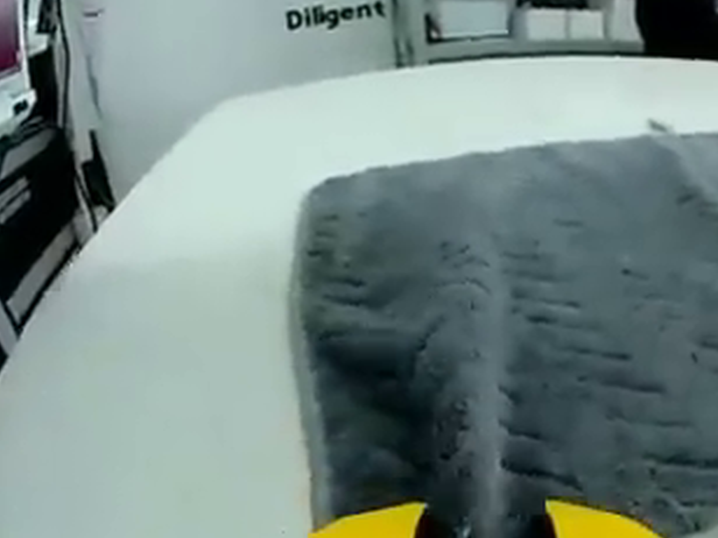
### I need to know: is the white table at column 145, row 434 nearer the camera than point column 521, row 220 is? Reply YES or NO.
YES

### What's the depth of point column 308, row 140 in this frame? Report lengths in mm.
543 millimeters.

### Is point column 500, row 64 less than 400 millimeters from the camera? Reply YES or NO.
NO

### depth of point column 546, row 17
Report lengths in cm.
Around 218 centimeters.

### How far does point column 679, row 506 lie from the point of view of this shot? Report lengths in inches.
I'd estimate 4 inches.

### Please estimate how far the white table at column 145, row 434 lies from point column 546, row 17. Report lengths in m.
~2.61 meters

